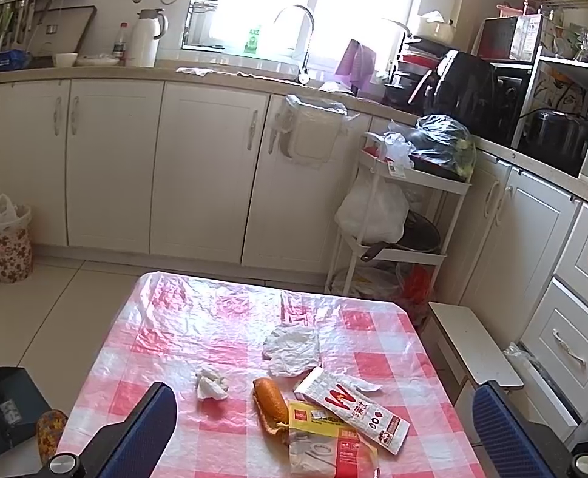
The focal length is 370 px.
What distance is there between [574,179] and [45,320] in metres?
1.627

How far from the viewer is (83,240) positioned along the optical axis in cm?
133.6

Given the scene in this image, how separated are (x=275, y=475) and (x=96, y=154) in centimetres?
125.5

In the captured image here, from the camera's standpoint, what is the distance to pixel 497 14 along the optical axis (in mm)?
1493

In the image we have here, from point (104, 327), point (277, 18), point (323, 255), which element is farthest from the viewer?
point (277, 18)

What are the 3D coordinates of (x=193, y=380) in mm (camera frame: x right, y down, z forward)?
(-131, 176, 438)

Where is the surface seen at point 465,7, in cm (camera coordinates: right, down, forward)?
(82.9, -121.5, 149.4)

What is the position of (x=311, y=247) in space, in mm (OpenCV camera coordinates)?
(67, 33, 1436)

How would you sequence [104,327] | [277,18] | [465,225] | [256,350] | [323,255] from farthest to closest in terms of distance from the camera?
[277,18] → [323,255] → [465,225] → [104,327] → [256,350]

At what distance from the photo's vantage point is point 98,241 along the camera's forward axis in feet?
4.421

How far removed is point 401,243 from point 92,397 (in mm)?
1056

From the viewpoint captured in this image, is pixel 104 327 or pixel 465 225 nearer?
pixel 104 327

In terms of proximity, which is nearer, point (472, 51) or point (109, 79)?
point (109, 79)

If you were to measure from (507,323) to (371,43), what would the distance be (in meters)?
1.459

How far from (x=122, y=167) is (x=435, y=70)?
1229 mm

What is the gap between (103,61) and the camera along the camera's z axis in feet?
4.207

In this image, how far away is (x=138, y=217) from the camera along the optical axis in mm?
1333

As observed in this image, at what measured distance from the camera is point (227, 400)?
0.422 m

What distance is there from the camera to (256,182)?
4.352 feet

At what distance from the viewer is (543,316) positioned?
812mm

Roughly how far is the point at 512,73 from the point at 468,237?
2.452 feet

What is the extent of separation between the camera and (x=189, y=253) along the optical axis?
142.1cm
